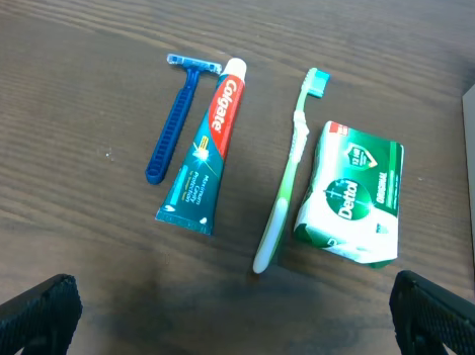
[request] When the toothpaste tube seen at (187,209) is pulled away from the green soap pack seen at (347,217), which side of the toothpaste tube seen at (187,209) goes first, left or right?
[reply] left
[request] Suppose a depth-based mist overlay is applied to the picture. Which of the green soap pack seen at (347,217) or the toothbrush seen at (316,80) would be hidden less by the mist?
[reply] the green soap pack
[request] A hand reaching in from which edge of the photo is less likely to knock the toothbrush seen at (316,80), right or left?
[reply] left
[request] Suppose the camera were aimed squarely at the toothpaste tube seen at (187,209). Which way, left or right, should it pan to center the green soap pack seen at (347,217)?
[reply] right
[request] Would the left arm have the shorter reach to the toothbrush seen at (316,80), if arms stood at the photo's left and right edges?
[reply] no
